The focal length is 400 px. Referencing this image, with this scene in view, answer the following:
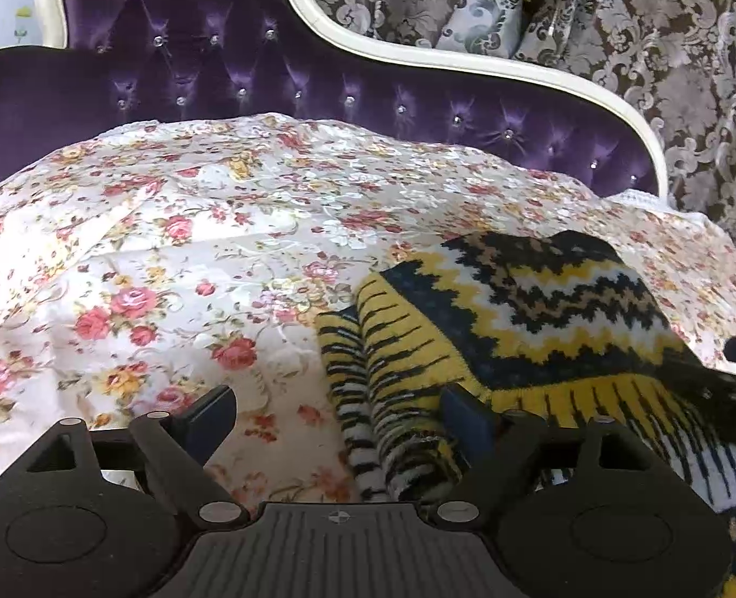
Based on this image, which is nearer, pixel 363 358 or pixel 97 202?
pixel 363 358

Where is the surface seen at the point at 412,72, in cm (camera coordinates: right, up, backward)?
(7.9, 36.8, -58.1)

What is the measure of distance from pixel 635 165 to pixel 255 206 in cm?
69.8

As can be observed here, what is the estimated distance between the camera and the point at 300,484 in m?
0.128

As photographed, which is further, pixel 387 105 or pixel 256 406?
pixel 387 105

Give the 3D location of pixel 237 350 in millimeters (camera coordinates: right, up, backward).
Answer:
(-58, -23, -173)

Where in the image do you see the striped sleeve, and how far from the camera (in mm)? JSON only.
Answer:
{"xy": [386, 426], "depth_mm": 143}

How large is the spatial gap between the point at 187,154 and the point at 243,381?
0.305 meters

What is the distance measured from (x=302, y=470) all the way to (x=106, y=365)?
0.092 m

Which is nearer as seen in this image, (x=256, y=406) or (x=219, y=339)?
(x=256, y=406)

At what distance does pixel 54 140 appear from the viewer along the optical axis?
0.364m

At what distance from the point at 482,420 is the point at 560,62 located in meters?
0.726

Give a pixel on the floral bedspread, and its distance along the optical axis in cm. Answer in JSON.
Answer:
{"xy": [154, 275], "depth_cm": 19.1}

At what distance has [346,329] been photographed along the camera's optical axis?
0.193 meters

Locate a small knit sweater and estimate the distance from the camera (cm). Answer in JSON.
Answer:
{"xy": [532, 309], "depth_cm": 19.0}

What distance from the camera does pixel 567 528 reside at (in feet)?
0.172

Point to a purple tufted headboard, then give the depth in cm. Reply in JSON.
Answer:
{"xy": [234, 59], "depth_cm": 53.8}

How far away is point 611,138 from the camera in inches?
22.97

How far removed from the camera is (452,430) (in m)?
0.126

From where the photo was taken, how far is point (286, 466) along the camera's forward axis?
0.435 ft

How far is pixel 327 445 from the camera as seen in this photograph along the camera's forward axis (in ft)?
0.472
